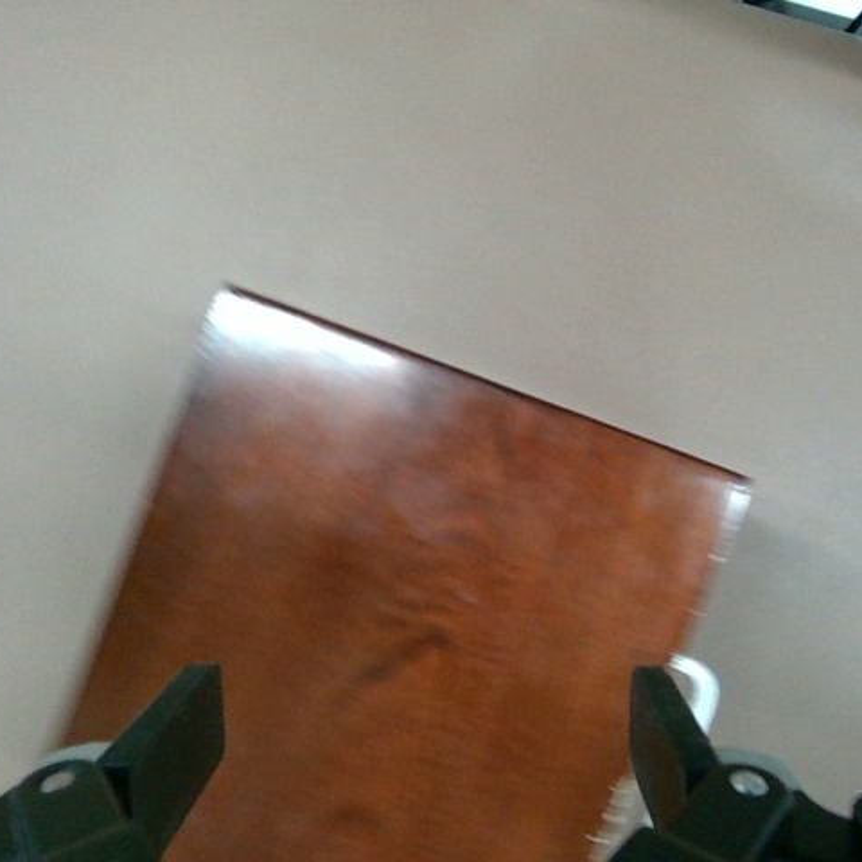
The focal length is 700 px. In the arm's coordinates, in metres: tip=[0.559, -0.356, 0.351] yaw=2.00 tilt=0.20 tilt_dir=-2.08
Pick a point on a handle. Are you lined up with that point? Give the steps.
Handle: pixel (701, 686)
Where the gripper would land: (486, 602)
Error right in the picture ≈ 0.105 m
Error up in the picture ≈ -0.056 m
Picture right, in the arm's axes = (cos(yaw), sin(yaw)) = (cos(2.00), sin(2.00)) = (-0.416, 0.909)
Picture up, in the arm's axes = (-sin(yaw), cos(yaw)) = (-0.909, -0.416)
Move = error right × picture right + error up × picture up = 0.105 × (-0.416, 0.909) + (-0.056) × (-0.909, -0.416) = (0.007, 0.119) m
New position = tip + move = (0.559, -0.356) + (0.007, 0.119) = (0.566, -0.237) m
Length of the move = √(0.007² + 0.119²) = 0.119 m
Lined up (within 0.02 m)? 0.119 ≥ 0.02, so no
